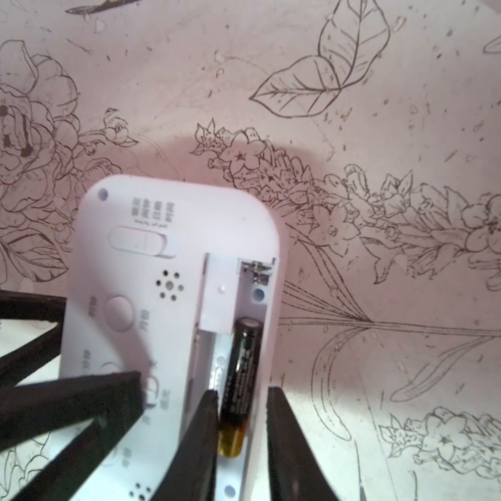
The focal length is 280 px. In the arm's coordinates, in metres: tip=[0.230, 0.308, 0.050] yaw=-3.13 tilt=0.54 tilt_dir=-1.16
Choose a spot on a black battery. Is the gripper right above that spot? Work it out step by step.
Black battery: at (240, 381)
Going straight down, the gripper lands at: (243, 406)
Error right in the image ≈ -0.001 m
Error up in the image ≈ 0.008 m
Image right, in the arm's axes = (cos(yaw), sin(yaw)) = (cos(-3.13), sin(-3.13)) = (-1.000, -0.012)
Image up, in the arm's axes = (-sin(yaw), cos(yaw)) = (0.012, -1.000)
Move = error right × image right + error up × image up = -0.001 × (-1.000, -0.012) + 0.008 × (0.012, -1.000) = (0.001, -0.008) m
Target = tip + move = (0.230, 0.308) + (0.001, -0.008) = (0.231, 0.300) m
Distance to move = √(0.001² + (-0.008)²) = 0.008 m
Lined up (within 0.02 m)? 0.008 < 0.02, so yes
